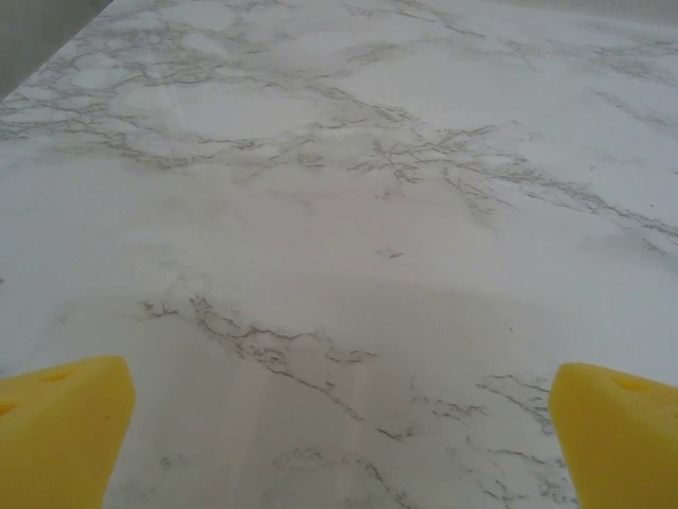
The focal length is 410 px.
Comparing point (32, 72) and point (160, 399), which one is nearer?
point (160, 399)

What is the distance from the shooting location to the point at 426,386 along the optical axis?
0.518ft

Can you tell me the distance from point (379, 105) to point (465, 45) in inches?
4.11

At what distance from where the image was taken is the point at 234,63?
27.7cm

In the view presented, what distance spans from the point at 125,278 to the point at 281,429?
0.09m

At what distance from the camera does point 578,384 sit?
0.08 meters

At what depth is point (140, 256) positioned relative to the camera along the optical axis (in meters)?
0.19

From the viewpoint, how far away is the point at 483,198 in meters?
0.21

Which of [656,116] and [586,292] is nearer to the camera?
[586,292]

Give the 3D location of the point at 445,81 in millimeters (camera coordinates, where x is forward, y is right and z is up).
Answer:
(276, 73, 116)

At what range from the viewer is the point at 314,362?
161 millimetres

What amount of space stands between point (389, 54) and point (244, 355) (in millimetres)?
234

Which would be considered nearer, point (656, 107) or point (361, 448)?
point (361, 448)

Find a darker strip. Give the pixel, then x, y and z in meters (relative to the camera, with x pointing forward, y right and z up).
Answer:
(37, 27), at (0.307, -0.224, 0.170)

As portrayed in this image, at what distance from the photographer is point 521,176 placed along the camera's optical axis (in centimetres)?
22.6

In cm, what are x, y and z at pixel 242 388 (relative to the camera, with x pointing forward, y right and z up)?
(15.4, -3.6, -5.0)

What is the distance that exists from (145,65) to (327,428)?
256 millimetres

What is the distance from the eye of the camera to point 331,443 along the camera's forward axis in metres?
0.14
